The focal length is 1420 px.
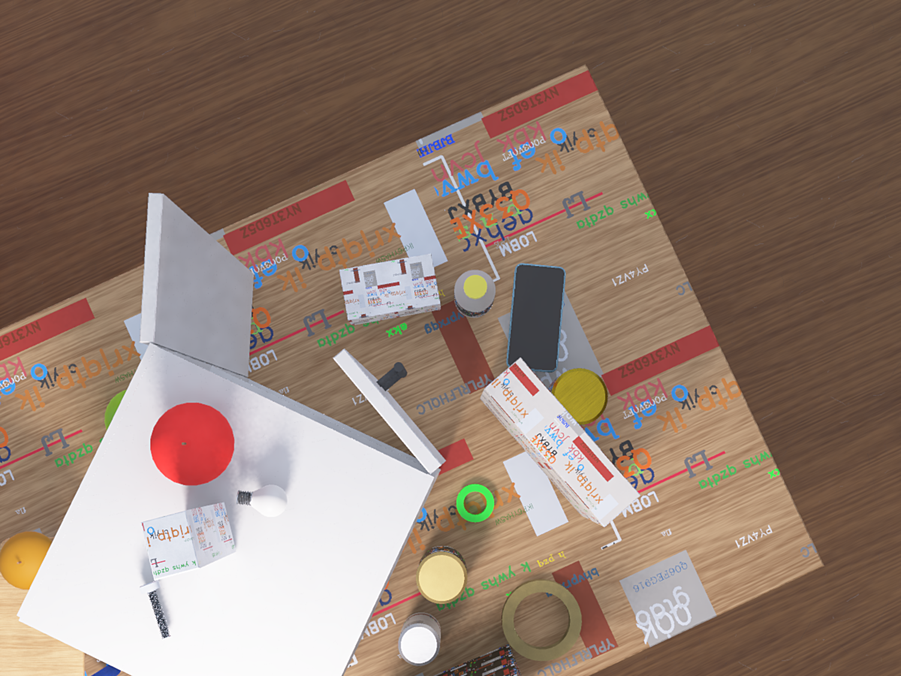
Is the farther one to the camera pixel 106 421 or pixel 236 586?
pixel 106 421

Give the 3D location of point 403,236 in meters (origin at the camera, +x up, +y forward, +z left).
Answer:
(0.140, 1.970, 0.065)

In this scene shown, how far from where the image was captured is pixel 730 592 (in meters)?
1.929

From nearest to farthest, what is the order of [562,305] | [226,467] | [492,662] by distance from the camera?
1. [226,467]
2. [492,662]
3. [562,305]

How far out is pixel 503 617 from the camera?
74.95 inches

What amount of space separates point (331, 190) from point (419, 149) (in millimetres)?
135

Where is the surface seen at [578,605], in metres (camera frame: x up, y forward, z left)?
(-0.359, 1.905, -0.172)

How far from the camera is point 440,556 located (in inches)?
71.39

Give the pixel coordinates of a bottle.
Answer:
(474, 294)

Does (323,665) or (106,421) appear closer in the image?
(323,665)

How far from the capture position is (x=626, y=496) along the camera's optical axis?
163.5 centimetres

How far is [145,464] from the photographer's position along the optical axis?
133.3cm

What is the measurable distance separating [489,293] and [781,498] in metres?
0.496

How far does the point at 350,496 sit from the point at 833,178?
1711 mm

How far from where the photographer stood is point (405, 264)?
189.1 cm

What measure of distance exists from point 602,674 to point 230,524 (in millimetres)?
1506

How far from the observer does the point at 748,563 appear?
193.2 cm

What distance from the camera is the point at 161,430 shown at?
4.178ft
